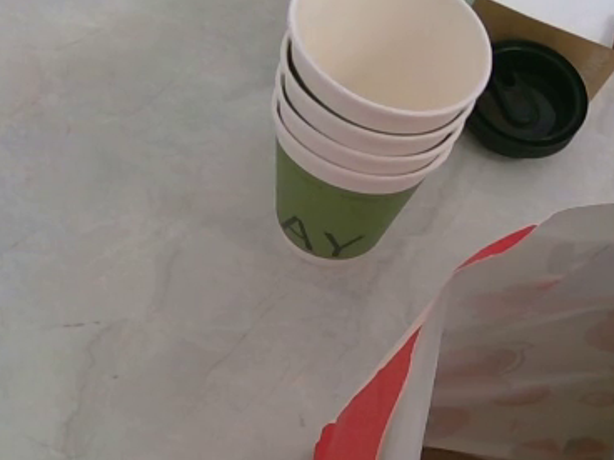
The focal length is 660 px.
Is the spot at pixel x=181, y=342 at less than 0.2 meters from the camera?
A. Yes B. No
B
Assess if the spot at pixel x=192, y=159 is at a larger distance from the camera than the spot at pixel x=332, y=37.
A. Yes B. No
A
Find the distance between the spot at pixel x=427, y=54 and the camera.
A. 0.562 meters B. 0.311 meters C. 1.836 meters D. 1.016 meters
B
